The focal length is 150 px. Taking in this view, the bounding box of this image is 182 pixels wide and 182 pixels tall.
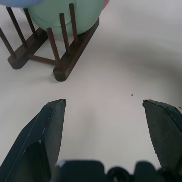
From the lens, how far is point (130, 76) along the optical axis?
269mm

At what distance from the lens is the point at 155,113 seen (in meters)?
0.09

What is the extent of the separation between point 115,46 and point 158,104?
25.7 cm

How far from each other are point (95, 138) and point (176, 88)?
0.16 metres

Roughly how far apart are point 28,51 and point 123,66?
0.19m

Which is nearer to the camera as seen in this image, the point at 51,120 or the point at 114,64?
the point at 51,120

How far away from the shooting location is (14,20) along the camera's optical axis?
25.4cm

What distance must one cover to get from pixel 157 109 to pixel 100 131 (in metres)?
0.14

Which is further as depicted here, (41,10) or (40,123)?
(41,10)

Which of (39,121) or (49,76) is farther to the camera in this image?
(49,76)

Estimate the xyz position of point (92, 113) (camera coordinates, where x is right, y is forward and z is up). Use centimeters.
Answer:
(0.2, 22.7, -3.5)

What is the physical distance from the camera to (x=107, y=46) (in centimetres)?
32.2

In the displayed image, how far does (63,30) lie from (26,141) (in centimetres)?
21.6

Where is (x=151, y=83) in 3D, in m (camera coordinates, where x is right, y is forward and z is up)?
(0.105, 0.257, 0.013)

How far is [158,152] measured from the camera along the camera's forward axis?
3.17 inches

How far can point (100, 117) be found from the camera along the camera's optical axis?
0.22m

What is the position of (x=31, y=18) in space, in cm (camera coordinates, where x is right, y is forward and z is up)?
(-11.6, 29.0, 14.2)

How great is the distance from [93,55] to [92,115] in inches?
5.36

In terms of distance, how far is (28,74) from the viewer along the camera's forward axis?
0.28 metres

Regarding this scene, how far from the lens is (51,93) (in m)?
0.25

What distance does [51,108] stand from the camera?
0.255ft
